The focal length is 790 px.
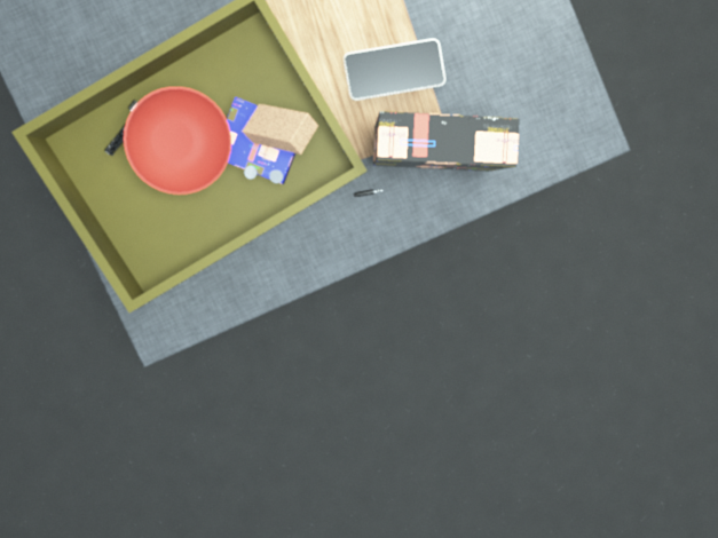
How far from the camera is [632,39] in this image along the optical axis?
1837 mm

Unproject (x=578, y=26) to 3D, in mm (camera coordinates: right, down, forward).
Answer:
(340, -375, 1207)

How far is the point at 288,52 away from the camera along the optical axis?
1.13 m

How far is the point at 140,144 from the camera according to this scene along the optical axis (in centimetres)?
114.1

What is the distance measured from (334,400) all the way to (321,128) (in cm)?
87.5

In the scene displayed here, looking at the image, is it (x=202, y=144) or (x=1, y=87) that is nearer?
(x=202, y=144)

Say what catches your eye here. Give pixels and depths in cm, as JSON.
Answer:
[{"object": "box", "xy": [279, 128], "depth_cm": 110.5}, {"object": "bowl", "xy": [178, 140], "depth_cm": 116.7}, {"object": "phone", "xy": [394, 69], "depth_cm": 120.2}]

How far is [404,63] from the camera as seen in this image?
1.20 metres

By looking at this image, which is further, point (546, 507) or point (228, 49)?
point (546, 507)

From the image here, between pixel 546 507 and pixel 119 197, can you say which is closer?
pixel 119 197

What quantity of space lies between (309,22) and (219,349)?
0.93 m

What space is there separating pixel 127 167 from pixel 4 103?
0.80m

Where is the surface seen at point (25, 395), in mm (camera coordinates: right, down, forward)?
(-775, 295, 1905)

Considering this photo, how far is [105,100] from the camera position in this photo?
119.5 centimetres

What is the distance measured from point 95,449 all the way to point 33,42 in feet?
3.46

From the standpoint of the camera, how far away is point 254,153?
1.18 metres

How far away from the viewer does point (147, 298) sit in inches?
45.89

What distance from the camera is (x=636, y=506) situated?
1.95 meters
